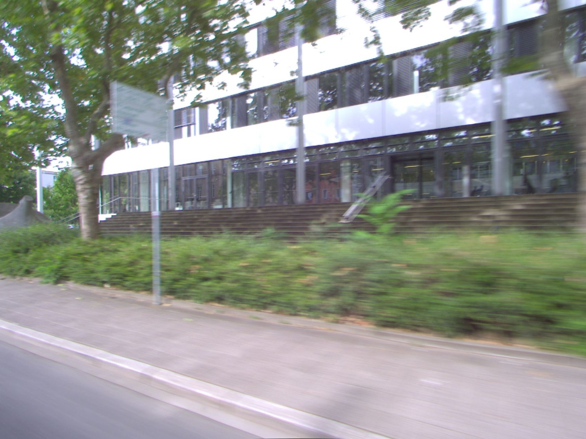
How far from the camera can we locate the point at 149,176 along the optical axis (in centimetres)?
2724

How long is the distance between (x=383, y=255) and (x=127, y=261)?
520 cm

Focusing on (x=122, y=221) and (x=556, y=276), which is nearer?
(x=556, y=276)

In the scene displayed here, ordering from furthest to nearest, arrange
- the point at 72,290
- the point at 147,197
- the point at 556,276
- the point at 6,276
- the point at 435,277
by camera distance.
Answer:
1. the point at 147,197
2. the point at 6,276
3. the point at 72,290
4. the point at 435,277
5. the point at 556,276

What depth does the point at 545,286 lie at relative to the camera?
3385mm

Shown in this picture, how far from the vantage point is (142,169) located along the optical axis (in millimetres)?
27388

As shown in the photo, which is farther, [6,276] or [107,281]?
[6,276]

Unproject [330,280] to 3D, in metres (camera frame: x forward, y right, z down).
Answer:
(4.77, 0.50, 0.78)

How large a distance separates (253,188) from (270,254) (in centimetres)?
1831

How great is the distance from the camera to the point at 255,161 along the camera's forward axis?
988 inches

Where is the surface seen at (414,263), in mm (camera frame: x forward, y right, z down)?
(4489, 1526, 535)

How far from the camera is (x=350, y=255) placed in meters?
5.28

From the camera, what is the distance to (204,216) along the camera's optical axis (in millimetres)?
17376

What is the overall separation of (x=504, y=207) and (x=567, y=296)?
8239mm

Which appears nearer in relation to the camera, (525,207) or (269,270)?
(269,270)

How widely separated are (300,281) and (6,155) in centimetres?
1780

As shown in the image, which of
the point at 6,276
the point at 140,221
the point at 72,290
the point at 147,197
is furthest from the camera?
the point at 147,197

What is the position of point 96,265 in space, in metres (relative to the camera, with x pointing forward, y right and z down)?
(7.88, -4.29, 0.96)

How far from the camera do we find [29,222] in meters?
13.3

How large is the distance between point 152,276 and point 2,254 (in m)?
5.99

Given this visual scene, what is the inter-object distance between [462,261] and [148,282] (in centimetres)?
550

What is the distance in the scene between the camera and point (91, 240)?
884 centimetres

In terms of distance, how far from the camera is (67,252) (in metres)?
8.33
